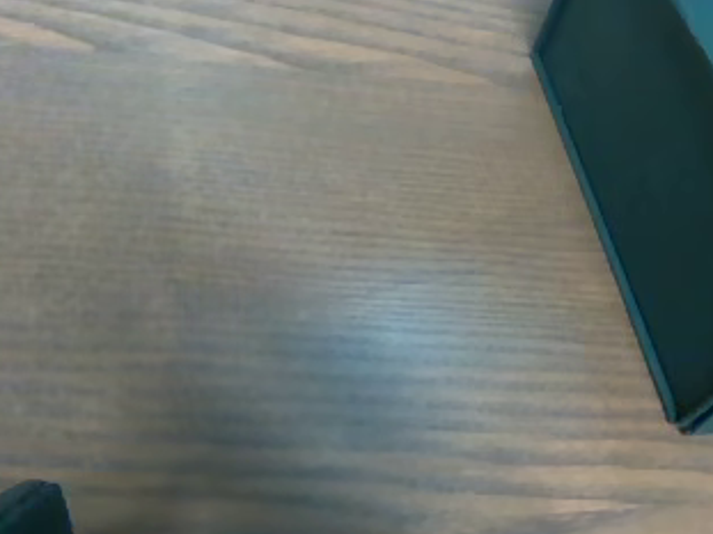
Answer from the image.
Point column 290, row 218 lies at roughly 0.257 metres from the camera.
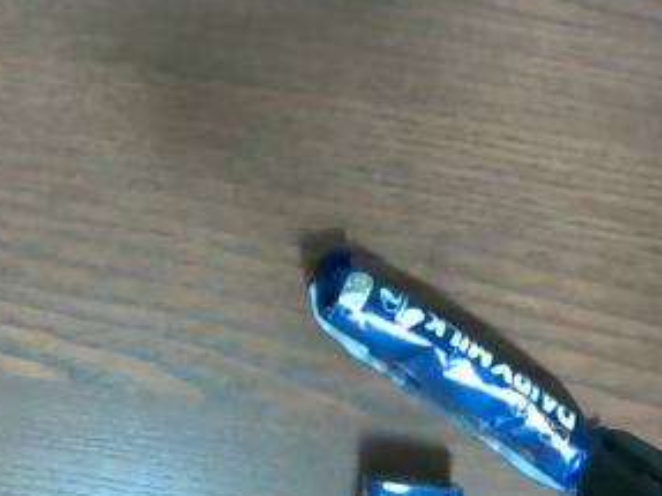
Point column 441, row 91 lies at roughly 0.357 metres from the camera.
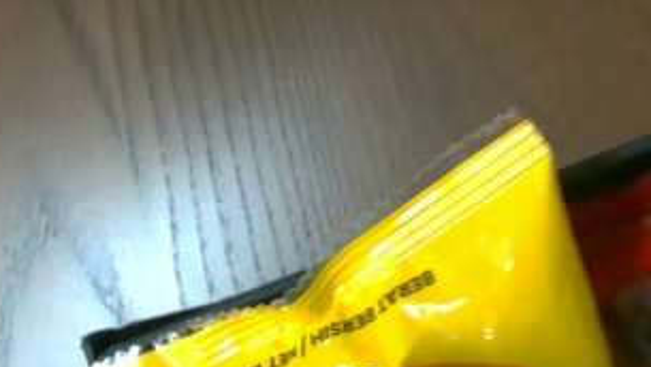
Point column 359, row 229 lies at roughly 0.215 metres from the camera.
